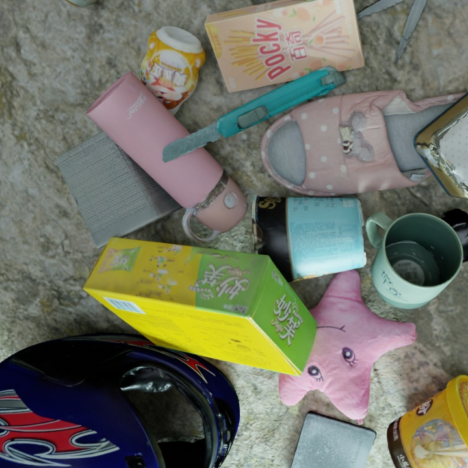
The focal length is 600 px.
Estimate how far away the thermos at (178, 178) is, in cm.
65.9
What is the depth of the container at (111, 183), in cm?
69.7
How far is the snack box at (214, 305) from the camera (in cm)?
65.8
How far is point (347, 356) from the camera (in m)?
0.682
